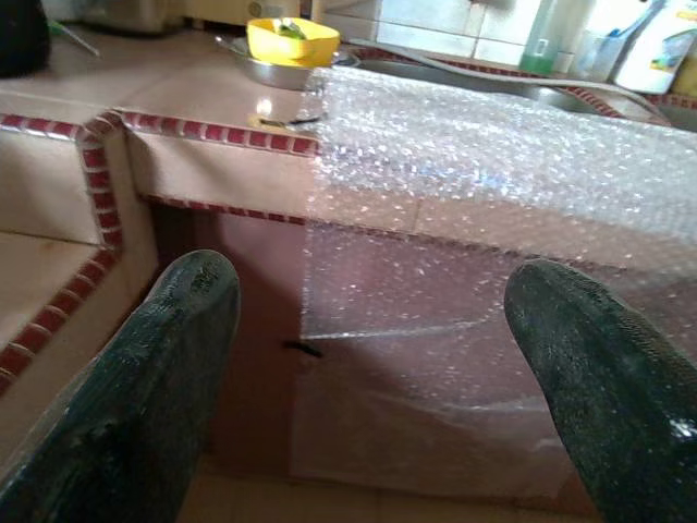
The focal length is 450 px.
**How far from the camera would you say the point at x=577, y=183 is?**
About 14.9 inches

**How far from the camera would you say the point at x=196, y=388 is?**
About 2.9 inches

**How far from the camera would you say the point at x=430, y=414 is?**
About 25.3 inches

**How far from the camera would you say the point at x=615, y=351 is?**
About 2.6 inches

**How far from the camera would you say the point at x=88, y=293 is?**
About 14.5 inches

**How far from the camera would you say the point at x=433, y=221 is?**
About 15.5 inches

